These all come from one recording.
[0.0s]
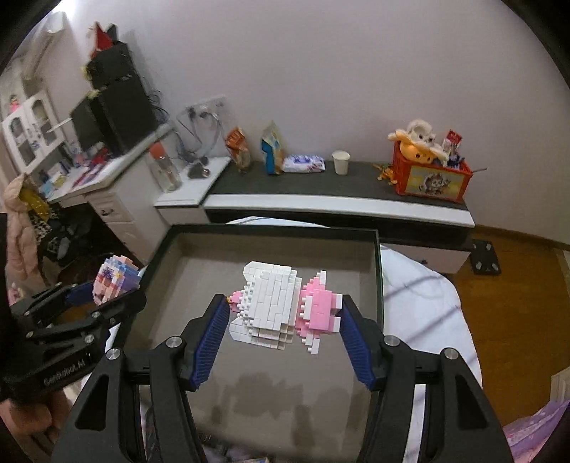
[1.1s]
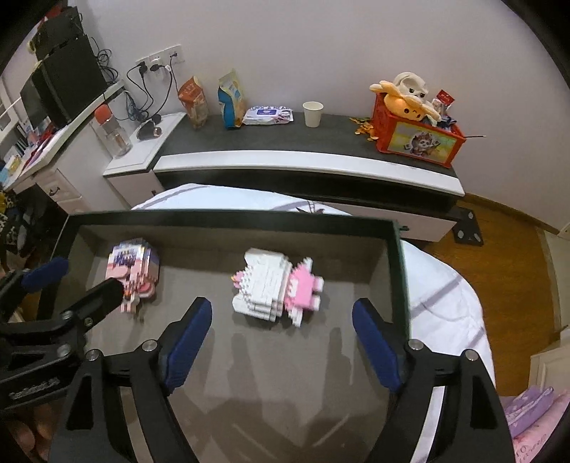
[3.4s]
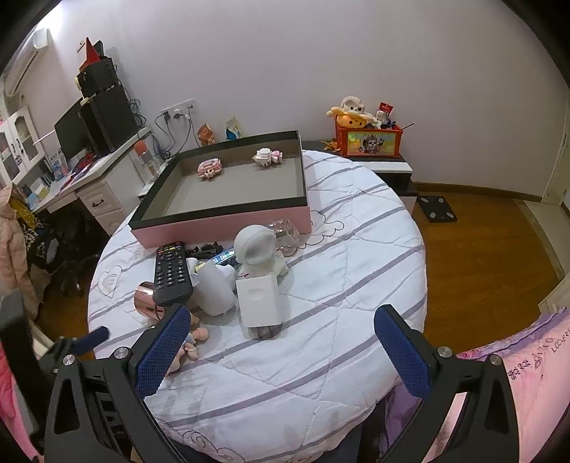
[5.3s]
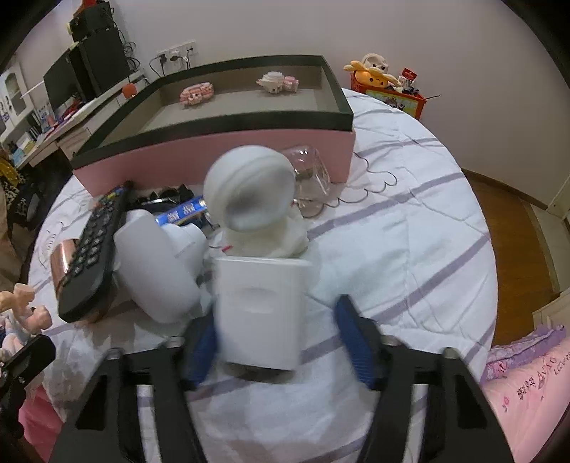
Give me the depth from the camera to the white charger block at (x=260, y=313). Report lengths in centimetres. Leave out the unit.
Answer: 8.9
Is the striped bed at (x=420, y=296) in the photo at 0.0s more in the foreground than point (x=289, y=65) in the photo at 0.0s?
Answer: yes
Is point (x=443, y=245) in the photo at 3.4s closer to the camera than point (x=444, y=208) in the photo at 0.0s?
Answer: no
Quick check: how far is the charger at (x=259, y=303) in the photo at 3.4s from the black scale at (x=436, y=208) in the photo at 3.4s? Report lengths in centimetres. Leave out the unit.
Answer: 150.0
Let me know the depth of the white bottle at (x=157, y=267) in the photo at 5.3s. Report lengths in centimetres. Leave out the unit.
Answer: 9.3
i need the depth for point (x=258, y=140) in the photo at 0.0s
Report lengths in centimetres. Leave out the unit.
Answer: 101.3
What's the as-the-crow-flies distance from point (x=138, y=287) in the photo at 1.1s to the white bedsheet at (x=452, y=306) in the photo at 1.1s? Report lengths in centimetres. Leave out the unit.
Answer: 25.5
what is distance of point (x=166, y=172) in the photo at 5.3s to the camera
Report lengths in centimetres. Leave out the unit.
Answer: 16.1
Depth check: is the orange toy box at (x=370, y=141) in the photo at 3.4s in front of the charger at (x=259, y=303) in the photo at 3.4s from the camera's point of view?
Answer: no
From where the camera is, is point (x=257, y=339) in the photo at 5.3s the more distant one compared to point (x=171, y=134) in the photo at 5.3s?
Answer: no
